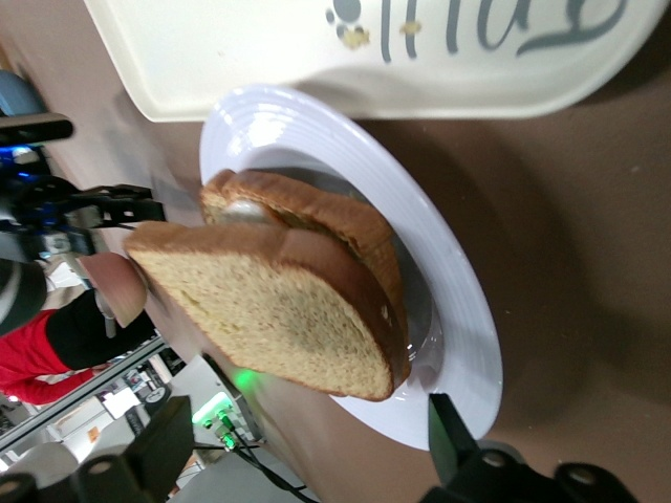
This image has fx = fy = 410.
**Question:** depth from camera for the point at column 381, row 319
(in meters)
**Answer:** Roughly 0.168 meters.

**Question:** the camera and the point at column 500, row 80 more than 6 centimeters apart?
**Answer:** Yep

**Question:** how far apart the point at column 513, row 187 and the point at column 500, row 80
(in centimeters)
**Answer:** ~3.8 centimeters

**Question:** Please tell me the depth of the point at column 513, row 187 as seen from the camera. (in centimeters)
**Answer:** That's 14.4 centimeters.

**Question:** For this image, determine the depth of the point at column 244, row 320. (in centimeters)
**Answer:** 21.2 centimeters.

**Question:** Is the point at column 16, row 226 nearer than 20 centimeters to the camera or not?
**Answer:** Nope

